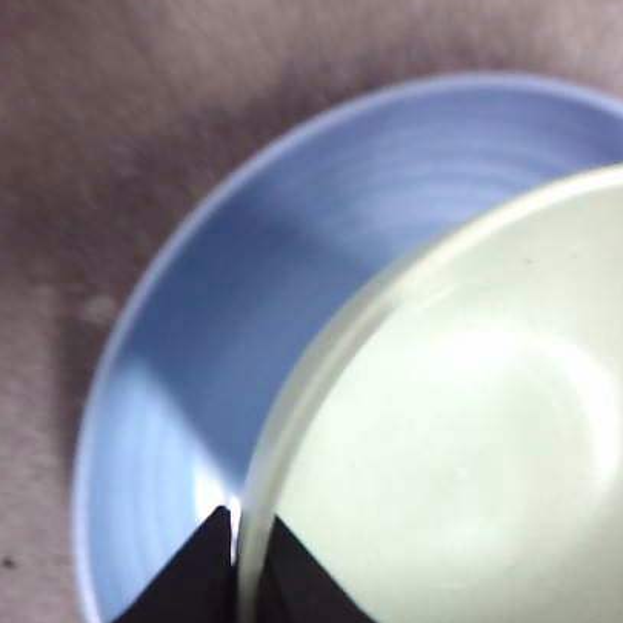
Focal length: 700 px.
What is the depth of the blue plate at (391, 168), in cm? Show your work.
Actual size ~ 14.6 cm
Edges: (75, 471), (574, 85)
Size in pixels = sqrt((574 - 75)**2 + (471 - 85)**2) = 631 px
Distance = focal length * actual size / size in pixels = 700 * 14.6 / 631 = 16.2 cm
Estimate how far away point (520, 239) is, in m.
0.129
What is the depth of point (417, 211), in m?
0.178
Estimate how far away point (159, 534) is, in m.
0.177
